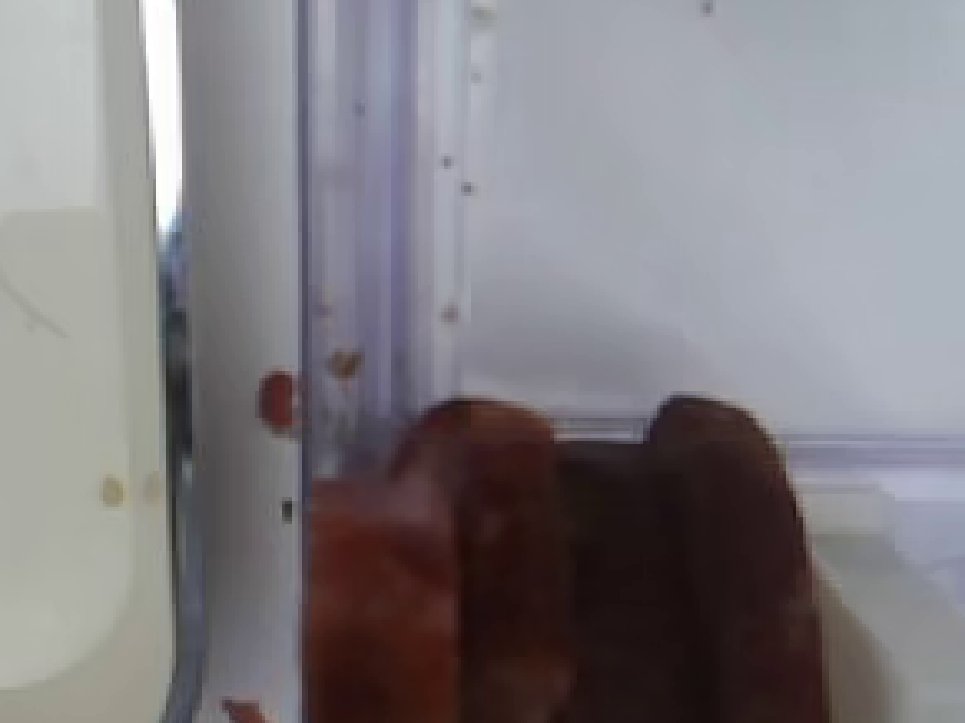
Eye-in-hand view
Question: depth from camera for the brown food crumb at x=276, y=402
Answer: About 17.9 centimeters.

